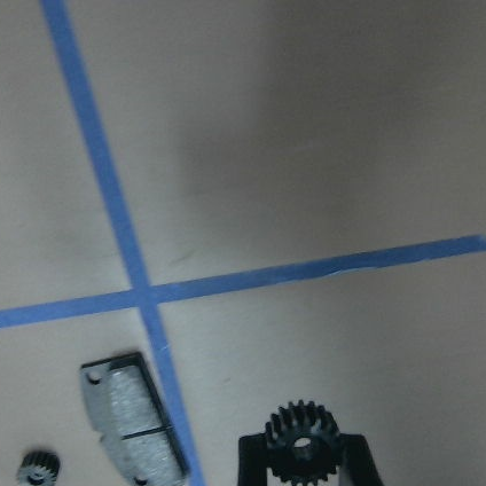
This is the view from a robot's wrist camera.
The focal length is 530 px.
Can the hand, opened 44 mm, get around the small black bearing gear located at (302, 434)? Answer: yes
